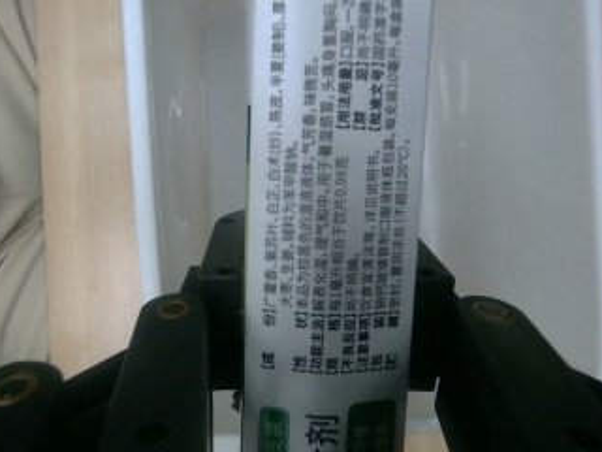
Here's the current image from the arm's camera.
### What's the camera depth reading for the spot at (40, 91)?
256 mm.

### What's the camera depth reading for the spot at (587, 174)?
309 mm.

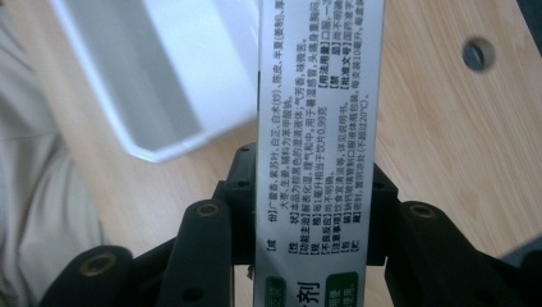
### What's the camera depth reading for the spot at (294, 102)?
67 mm.

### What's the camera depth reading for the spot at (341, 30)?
65 mm.

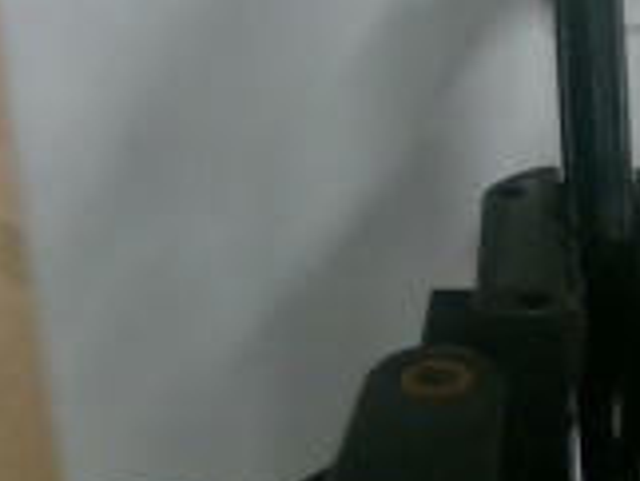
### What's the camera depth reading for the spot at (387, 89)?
156 mm.

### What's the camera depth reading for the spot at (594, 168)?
89 mm.

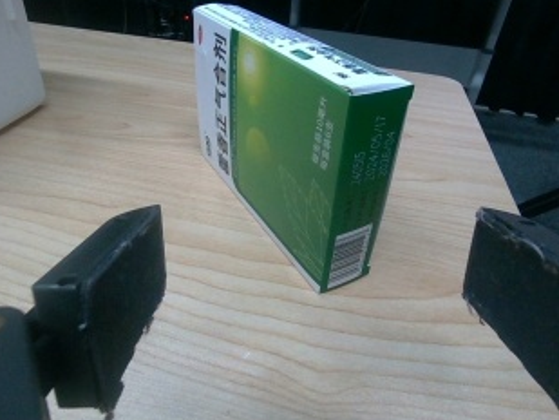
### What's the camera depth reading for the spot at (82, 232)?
197 mm.

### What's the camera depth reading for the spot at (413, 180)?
262 mm.

